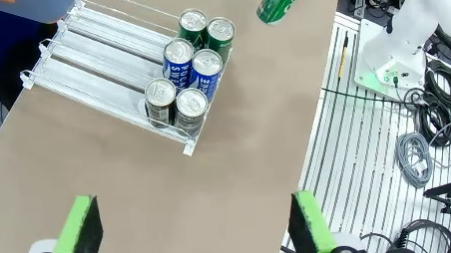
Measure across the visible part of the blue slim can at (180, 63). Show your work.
True size ≈ 4.6 cm
Edge pixels: (164, 62), (191, 65)
Apparent size = √((191 - 164)² + (65 - 62)²) = 27 px
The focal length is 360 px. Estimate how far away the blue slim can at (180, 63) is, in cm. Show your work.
Depth = focal length · true size / apparent size = 360 · 4.6 / 27 = 61.3 cm
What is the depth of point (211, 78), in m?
0.609
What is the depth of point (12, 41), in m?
0.768
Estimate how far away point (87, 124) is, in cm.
68.2
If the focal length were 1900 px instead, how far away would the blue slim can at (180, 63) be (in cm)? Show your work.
Depth = focal length · true size / apparent size = 1900 · 4.6 / 27 = 323.7 cm
